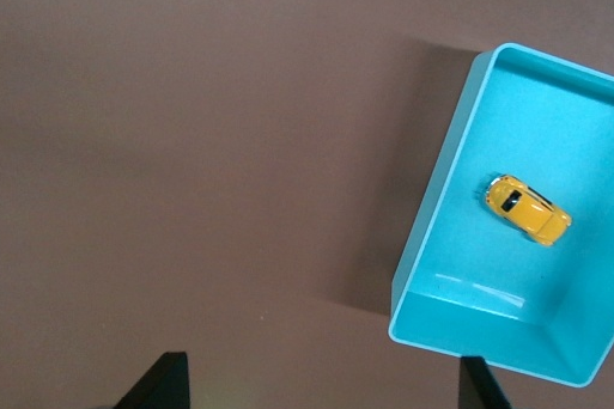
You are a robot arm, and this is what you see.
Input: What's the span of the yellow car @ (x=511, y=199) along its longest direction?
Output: I make the yellow car @ (x=511, y=199) about 10.0 cm.
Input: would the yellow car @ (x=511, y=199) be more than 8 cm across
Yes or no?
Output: no
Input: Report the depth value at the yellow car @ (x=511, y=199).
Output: It's 51.6 cm away.
